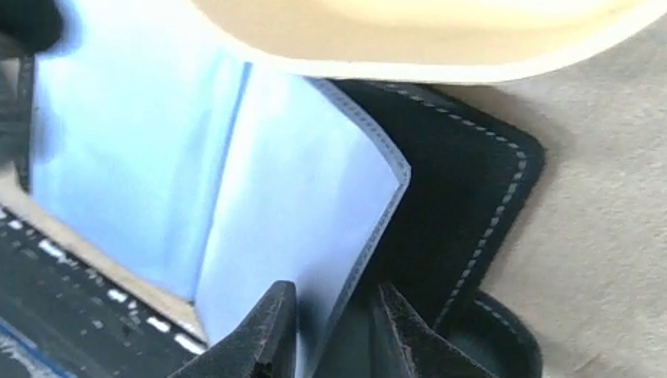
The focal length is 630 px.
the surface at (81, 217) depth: 21 centimetres
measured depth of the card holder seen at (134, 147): 18 centimetres
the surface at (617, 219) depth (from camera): 13 centimetres
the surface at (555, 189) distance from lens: 13 centimetres
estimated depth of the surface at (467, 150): 13 centimetres
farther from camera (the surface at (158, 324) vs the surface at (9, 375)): The surface at (9, 375)
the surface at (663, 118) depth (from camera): 12 centimetres
